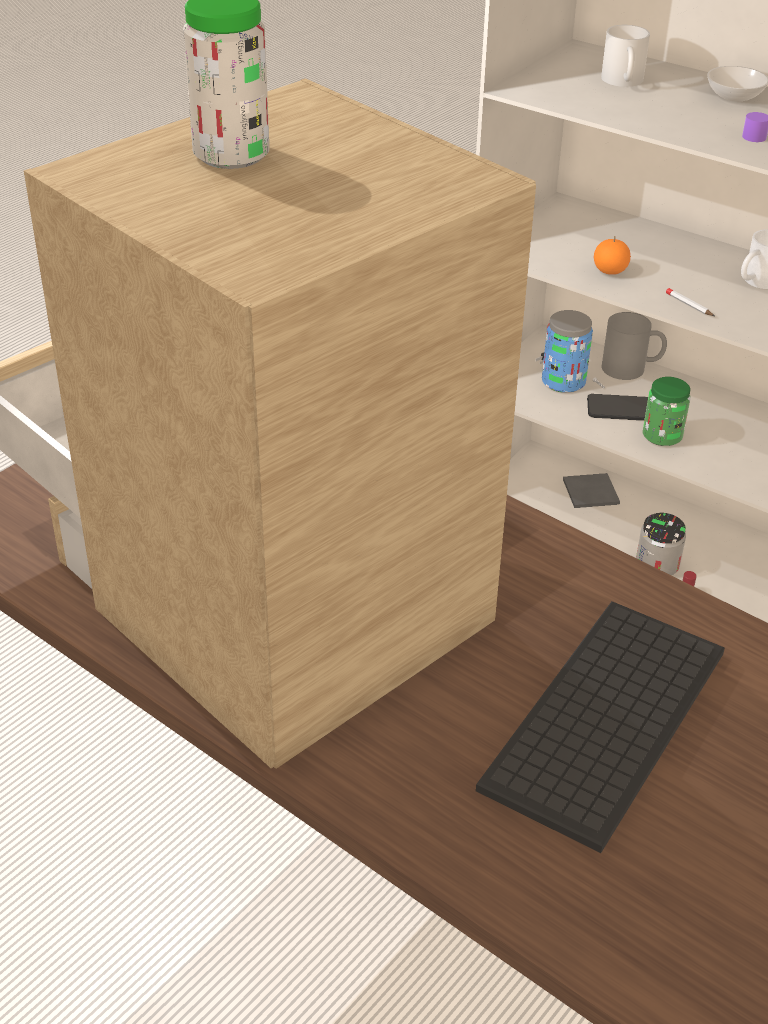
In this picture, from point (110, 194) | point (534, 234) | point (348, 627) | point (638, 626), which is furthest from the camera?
point (534, 234)

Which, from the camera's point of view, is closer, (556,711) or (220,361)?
(220,361)

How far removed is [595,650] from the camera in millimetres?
1394

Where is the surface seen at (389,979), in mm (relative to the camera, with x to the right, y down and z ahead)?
(8, 693, 1991)

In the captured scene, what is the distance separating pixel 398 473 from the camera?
3.912 feet

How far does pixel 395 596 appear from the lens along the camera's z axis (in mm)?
1287

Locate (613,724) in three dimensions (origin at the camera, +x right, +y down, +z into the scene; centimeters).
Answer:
(22.5, 20.8, 131.5)

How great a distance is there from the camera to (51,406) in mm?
1523

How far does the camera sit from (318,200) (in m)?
1.10

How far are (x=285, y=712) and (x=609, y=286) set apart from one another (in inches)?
53.20

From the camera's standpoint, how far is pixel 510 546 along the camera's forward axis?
1.55 m

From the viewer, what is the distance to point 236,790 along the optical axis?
225.9cm

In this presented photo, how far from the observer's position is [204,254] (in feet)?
3.37

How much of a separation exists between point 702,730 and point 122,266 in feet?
2.35

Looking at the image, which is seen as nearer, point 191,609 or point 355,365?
point 355,365

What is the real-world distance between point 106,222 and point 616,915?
0.72 metres

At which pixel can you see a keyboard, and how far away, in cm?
(601, 725), 131.3 cm

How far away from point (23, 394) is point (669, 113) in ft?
4.07
